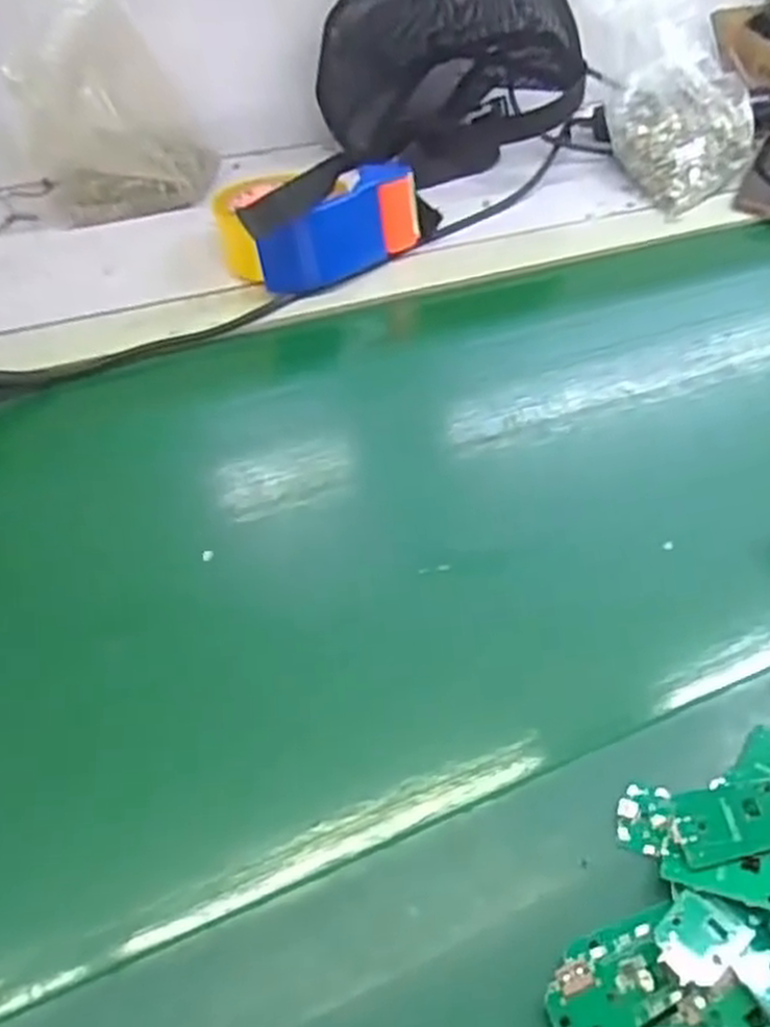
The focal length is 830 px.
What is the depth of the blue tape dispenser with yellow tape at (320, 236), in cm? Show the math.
Endpoints: (219, 243), (420, 219)
Physical size ≈ 16.1 cm
Apparent size = sqrt((420 - 219)^2 + (243 - 219)^2) = 202 px
Depth = focal length * physical size / apparent size = 830 * 16.1 / 202 = 66.2 cm
